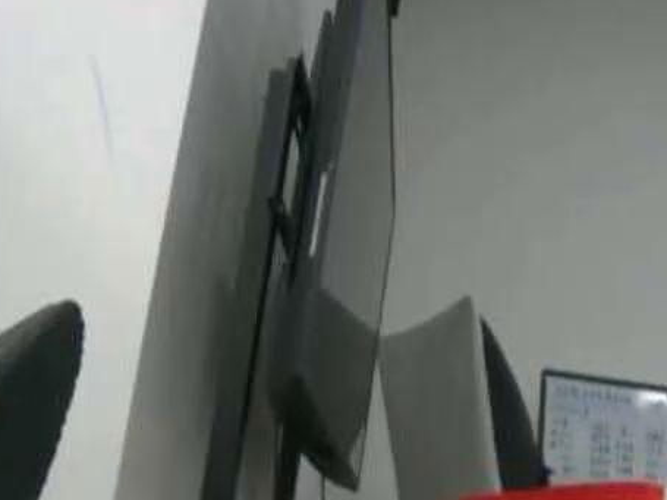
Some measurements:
How far is point (x=425, y=346) located from point (x=411, y=489)? In m, please.
Answer:
approx. 0.33 m
Which object, point (x=425, y=346) or point (x=636, y=63), has more distance to the camera?
Answer:
point (x=636, y=63)
Estimate how far from the lens point (x=433, y=255) is. In m, please.
Answer:
approx. 3.16 m
